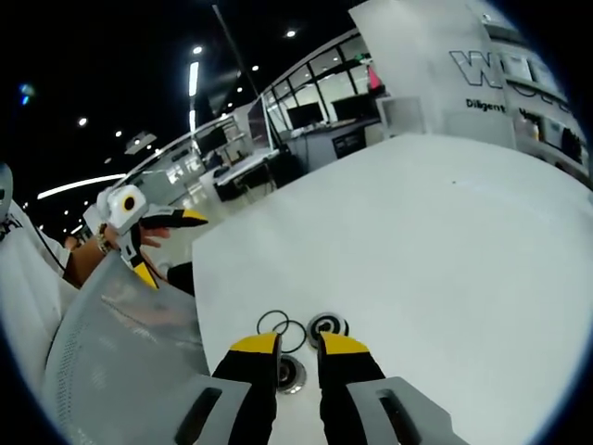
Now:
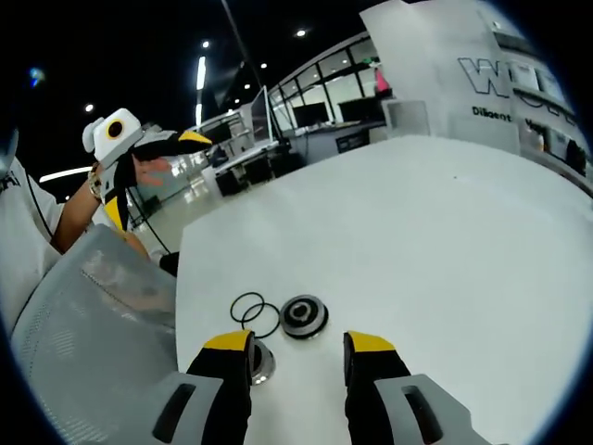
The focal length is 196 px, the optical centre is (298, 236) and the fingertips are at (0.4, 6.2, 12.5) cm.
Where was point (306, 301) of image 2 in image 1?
[329, 318]
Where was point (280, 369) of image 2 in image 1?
[310, 380]
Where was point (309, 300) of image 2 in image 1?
[331, 317]
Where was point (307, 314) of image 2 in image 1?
[331, 330]
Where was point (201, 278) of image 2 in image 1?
[221, 297]
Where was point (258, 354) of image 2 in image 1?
[293, 367]
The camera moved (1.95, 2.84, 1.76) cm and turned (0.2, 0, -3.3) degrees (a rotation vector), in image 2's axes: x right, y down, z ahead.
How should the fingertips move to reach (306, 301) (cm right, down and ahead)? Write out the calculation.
Match in image 1: (329, 318)
Lens distortion: too large to triangulate
Depth by eye ~ 16.9 cm
Right of the camera ~ 0.7 cm
Down from the camera ~ 5.8 cm
From the fingertips = (right, down, depth) - fingertips = (0.7, 5.8, 16.9) - (0.4, 6.2, 12.5) = (0.3, -0.4, 4.4) cm
Would the fingertips close on that exact spot? no
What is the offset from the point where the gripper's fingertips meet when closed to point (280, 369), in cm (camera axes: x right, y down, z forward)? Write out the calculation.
Match in image 1: (310, 380)
Lens distortion: too large to triangulate
Depth by eye ~ 13.8 cm
Right of the camera ~ -1.6 cm
Down from the camera ~ 11.2 cm
From the fingertips = (right, down, depth) - fingertips = (-1.6, 11.2, 13.8) - (0.4, 6.2, 12.5) = (-2.0, 5.0, 1.3) cm
Would the fingertips close on that exact spot? no
